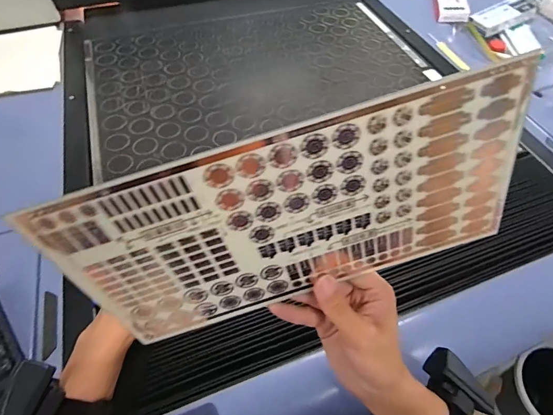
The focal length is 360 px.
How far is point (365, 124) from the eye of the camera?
0.21 m

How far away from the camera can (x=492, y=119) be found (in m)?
0.22

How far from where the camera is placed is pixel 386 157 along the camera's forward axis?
0.23 meters

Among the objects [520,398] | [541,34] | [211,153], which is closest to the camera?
[211,153]

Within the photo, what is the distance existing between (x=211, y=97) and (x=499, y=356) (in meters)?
0.65

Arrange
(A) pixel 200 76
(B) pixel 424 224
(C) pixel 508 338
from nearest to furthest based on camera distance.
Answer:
1. (B) pixel 424 224
2. (C) pixel 508 338
3. (A) pixel 200 76

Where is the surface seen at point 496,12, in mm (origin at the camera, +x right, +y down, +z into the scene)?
(542, -478, 841)

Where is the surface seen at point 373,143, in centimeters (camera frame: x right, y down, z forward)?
(6.0, -3.9, 21.7)

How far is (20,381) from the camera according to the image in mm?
326

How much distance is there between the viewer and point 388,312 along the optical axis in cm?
30.3

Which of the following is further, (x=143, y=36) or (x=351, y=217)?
(x=143, y=36)

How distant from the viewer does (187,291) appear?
0.28 meters

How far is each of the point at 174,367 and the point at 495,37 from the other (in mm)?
982

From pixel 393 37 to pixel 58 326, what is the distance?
859 mm

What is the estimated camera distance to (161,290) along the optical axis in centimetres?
27.1

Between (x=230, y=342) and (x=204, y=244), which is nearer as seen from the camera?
(x=204, y=244)

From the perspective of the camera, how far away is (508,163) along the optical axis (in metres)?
0.24

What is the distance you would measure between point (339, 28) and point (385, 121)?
767 mm

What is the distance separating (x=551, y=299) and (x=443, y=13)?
2.335ft

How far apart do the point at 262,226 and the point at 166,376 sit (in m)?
0.27

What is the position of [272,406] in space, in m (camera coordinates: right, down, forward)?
(-0.004, 0.225, 0.409)

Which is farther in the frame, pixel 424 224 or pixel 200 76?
pixel 200 76

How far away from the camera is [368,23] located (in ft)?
2.90
